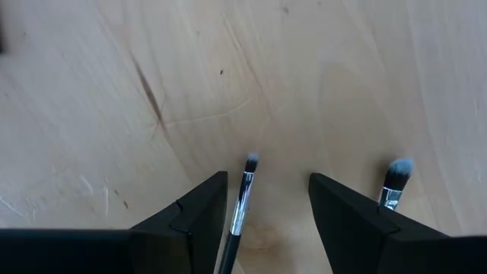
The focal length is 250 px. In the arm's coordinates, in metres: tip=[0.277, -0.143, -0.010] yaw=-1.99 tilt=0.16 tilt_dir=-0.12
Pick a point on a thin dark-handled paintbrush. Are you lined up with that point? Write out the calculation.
Thin dark-handled paintbrush: pixel (243, 199)
Spot straight below the gripper: (268, 182)
Error right in the picture ≈ -0.012 m
Error up in the picture ≈ -0.008 m
Picture right, in the arm's axes = (cos(yaw), sin(yaw)) = (cos(-1.99), sin(-1.99)) = (-0.407, -0.913)
Picture up, in the arm's axes = (-sin(yaw), cos(yaw)) = (0.913, -0.407)
Move = error right * picture right + error up * picture up = -0.012 * (-0.407, -0.913) + (-0.008) * (0.913, -0.407) = (-0.002, 0.014) m
New position = tip + move = (0.277, -0.143) + (-0.002, 0.014) = (0.275, -0.129) m
Length of the move = sqrt((-0.002)^2 + 0.014^2) = 0.014 m
Lined up (within 0.02 m)? 0.014 < 0.02, so yes
